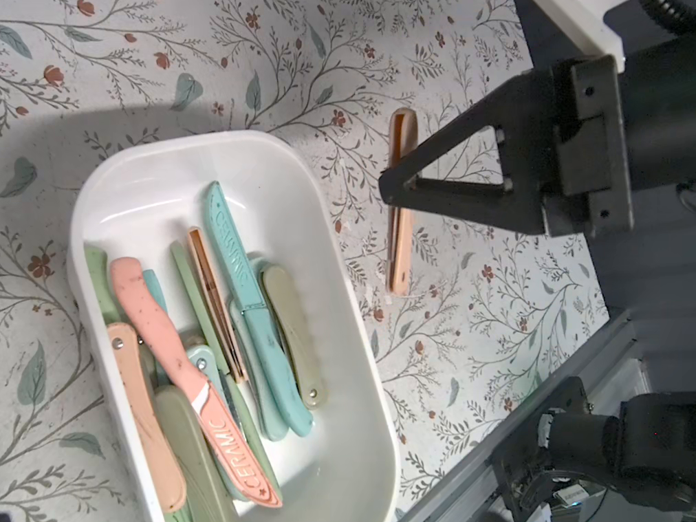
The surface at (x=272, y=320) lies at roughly 12.8 inches from the camera.
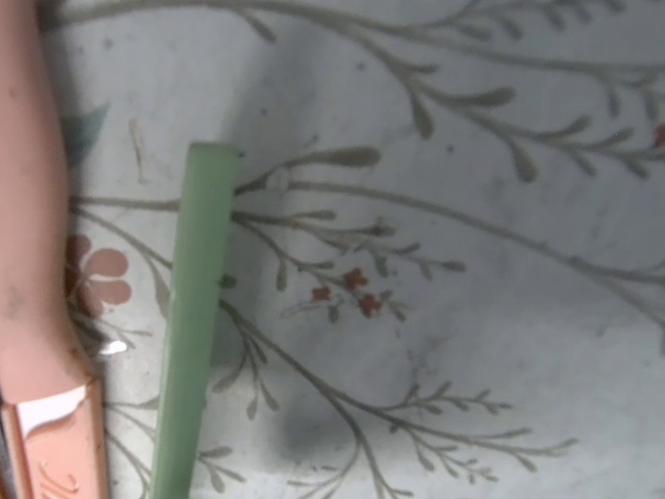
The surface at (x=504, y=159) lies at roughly 3.5 inches from the camera.
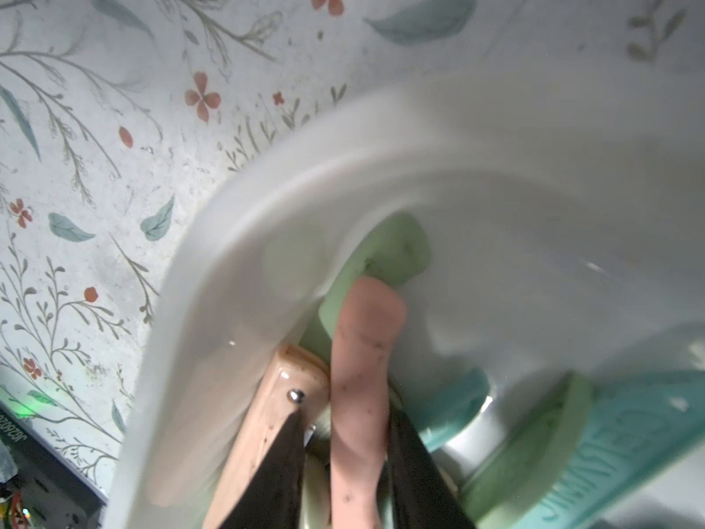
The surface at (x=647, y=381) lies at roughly 3.2 inches from the camera.
